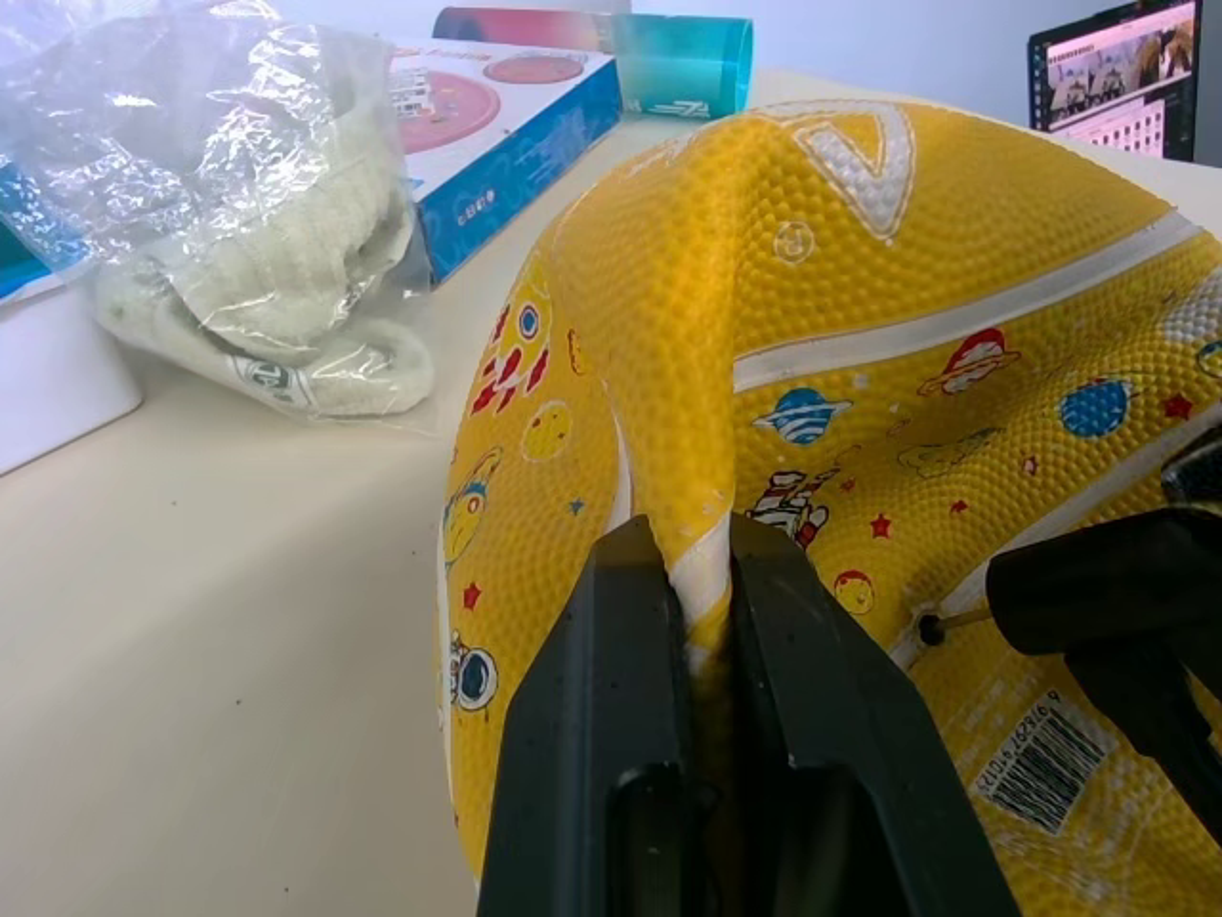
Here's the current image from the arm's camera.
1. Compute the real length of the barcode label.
roughly 2.5 centimetres
